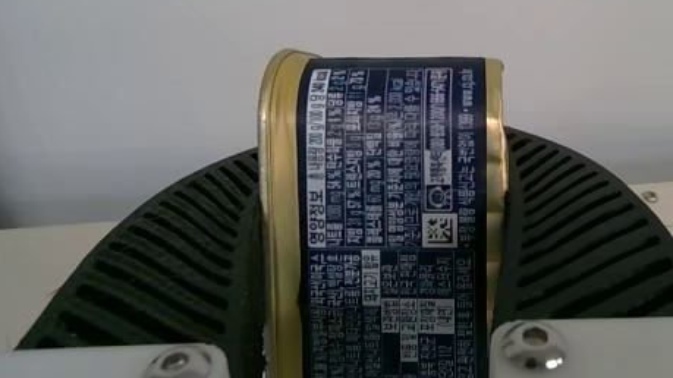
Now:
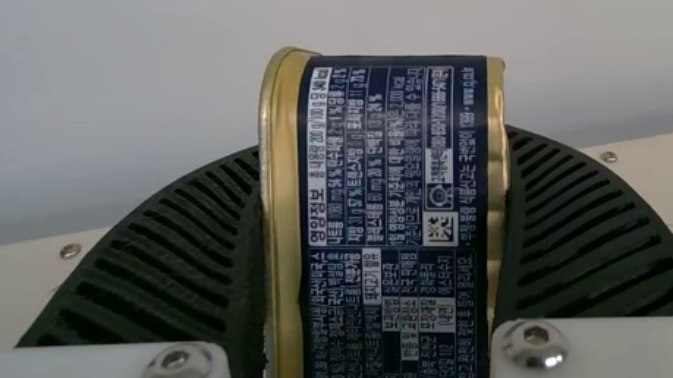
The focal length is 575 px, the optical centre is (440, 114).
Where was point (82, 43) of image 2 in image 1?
[170, 38]
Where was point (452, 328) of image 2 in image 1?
moved
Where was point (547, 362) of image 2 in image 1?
on the gripper
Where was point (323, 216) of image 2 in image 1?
moved
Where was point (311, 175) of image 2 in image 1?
moved
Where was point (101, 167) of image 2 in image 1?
[162, 157]
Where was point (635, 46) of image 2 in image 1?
out of view
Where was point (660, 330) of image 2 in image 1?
on the gripper
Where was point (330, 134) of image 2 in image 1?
moved
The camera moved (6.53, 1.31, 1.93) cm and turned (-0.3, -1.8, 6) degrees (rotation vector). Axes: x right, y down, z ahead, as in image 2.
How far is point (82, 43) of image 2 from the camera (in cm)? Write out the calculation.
Same point in image 1: (170, 38)
Lens distortion: small
With the camera's turn undone = (170, 38) rotated by (0.3, 1.8, -6) degrees = (185, 63)
Disparity in x = 185 - 82 = 103 px
Pixels from centre = 185 - 440 = -255 px
Depth = (focal length · move right - pixels from centre · move ahead) / disparity = (575 · 6.53 - (-255) · 1.93) / 103 = (3754.75 - (-492.15)) / 103 = 4246.9 / 103 = 41.2 cm
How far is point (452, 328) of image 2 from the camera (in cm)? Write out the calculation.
Same point in image 1: it moved, so can't triangulate
Depth ≈ 10.5 cm
